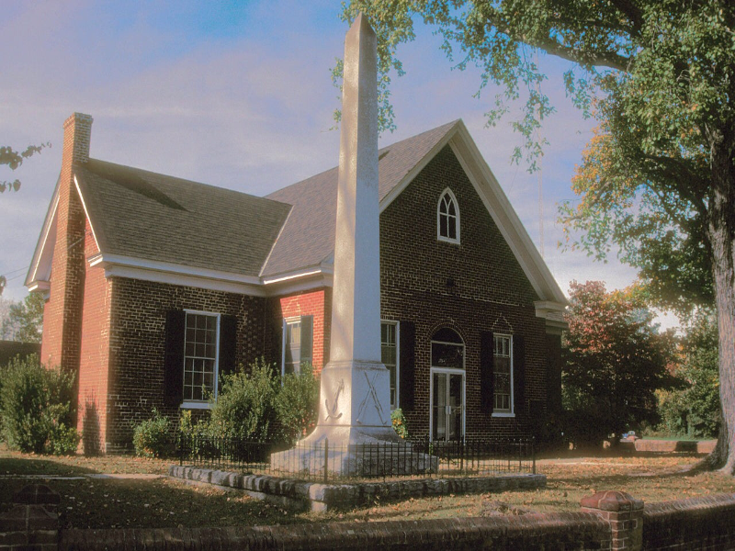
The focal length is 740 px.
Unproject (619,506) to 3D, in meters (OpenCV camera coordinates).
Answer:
(2.34, 2.14, 6.86)

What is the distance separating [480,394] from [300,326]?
5.37m

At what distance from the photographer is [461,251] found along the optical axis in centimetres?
1992

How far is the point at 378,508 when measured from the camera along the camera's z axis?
8484 mm

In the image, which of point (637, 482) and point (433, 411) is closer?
point (637, 482)

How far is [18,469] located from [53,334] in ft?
23.2

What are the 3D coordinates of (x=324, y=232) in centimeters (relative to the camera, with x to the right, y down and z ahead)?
(-107, -107, 1858)

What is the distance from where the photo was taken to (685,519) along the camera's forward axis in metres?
7.92

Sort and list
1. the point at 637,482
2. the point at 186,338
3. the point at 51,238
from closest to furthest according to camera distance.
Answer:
1. the point at 637,482
2. the point at 186,338
3. the point at 51,238

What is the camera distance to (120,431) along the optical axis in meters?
16.4

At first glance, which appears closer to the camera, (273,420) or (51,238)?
(273,420)

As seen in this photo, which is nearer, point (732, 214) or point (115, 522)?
point (115, 522)

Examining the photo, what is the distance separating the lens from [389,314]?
709 inches

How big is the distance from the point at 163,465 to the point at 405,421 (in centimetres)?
558

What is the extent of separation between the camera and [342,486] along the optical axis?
8609mm

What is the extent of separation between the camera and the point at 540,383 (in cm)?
2158

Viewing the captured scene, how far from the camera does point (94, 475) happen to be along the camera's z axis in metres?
12.4

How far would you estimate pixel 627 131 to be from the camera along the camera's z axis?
16594mm

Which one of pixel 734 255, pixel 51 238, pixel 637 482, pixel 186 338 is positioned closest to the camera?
pixel 637 482

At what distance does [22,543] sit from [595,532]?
4878mm

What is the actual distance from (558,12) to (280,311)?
961 centimetres

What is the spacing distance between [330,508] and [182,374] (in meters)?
9.49

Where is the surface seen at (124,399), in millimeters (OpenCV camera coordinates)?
(-5414, 2753, 16484)
